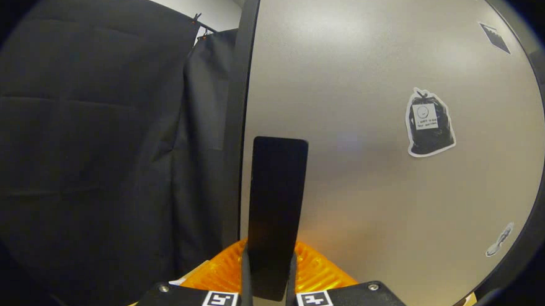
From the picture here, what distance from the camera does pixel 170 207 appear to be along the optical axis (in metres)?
0.699

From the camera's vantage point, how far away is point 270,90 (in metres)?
0.138

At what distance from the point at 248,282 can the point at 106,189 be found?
2.563 ft

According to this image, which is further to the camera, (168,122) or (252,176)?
(168,122)

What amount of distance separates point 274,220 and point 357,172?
0.211 ft

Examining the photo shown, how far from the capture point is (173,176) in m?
0.707

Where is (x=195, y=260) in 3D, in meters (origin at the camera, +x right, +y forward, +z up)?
(-0.305, 0.643, -0.491)

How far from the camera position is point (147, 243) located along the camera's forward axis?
601 mm

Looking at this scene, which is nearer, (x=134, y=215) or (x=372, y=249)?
(x=372, y=249)

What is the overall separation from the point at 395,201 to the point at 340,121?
0.246 feet

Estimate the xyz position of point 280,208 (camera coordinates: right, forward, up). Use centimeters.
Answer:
(0.5, 10.6, -3.5)

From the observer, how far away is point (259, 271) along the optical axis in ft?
0.364

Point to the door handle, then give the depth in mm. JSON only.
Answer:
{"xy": [275, 214], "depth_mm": 106}

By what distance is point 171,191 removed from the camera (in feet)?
2.318

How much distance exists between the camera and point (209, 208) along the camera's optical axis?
26.99 inches

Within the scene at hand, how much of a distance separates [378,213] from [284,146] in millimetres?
87

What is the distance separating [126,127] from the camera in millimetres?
610
